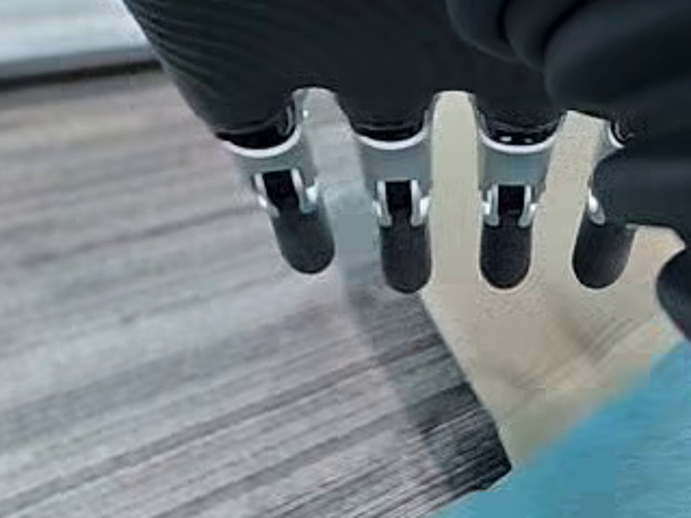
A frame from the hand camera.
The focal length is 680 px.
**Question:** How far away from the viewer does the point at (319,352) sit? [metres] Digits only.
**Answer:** 0.651

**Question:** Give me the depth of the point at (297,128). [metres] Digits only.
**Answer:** 0.141

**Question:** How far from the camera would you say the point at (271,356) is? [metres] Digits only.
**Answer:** 0.644

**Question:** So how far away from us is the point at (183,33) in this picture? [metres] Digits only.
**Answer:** 0.105

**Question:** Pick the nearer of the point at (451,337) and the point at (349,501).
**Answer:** point at (349,501)

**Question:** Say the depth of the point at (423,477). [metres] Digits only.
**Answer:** 0.580

